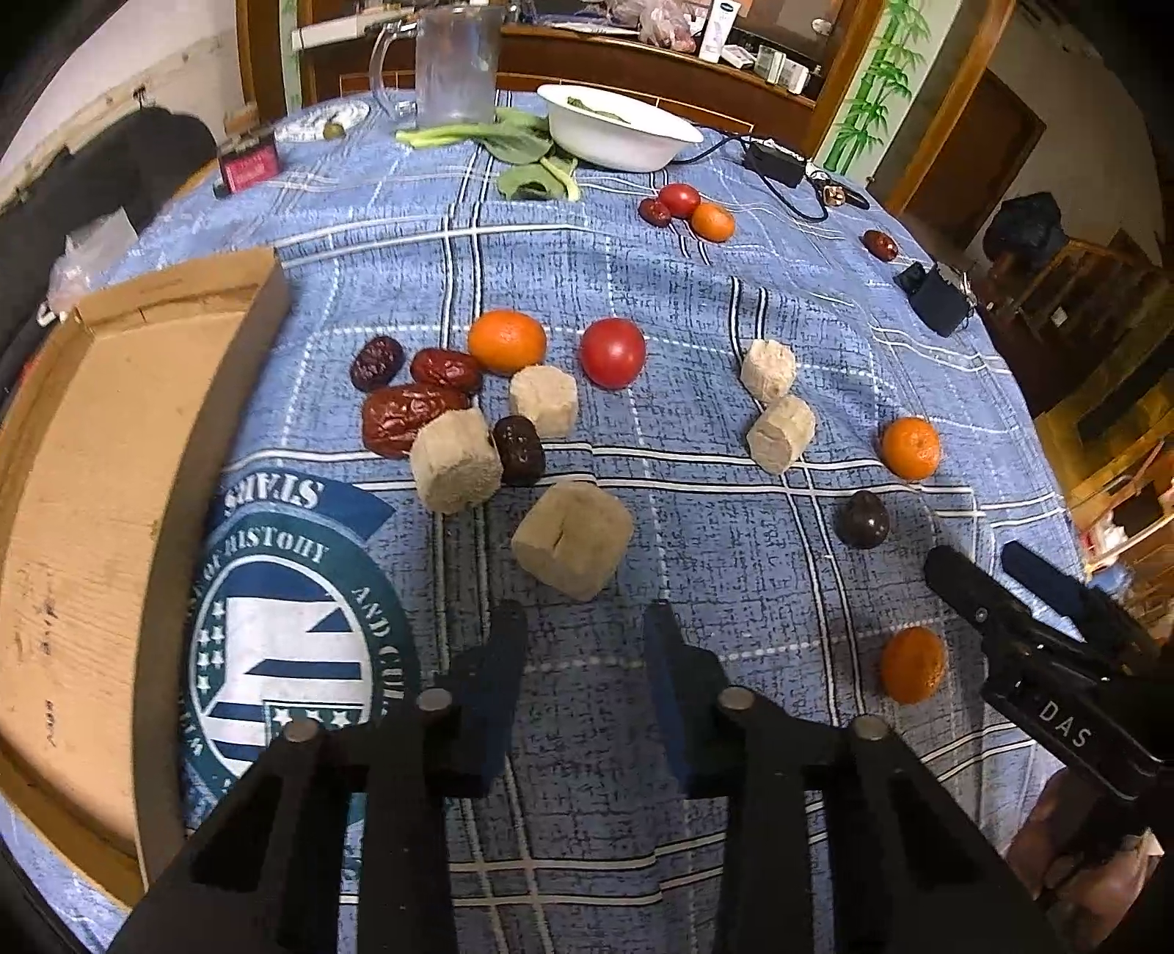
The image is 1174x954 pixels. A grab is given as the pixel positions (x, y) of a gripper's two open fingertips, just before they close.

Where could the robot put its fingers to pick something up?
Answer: [[723, 395], [825, 484]]

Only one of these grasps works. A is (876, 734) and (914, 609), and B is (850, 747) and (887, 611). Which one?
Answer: A

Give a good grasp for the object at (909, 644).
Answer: [[892, 608], [903, 727]]

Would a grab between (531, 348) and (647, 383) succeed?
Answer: No

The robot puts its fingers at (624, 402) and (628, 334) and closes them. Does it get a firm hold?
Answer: Yes

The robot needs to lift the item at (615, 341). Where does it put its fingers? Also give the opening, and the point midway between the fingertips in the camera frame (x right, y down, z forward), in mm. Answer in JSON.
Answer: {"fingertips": [[560, 324], [661, 407]], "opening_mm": 63, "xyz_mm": [11, -59, 198]}

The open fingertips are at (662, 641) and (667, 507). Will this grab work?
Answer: No

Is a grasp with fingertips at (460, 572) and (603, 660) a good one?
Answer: No

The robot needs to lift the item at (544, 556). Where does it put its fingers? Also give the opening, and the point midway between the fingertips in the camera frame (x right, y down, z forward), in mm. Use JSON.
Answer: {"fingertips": [[503, 508], [641, 585]], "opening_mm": 55, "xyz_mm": [-5, 18, 155]}

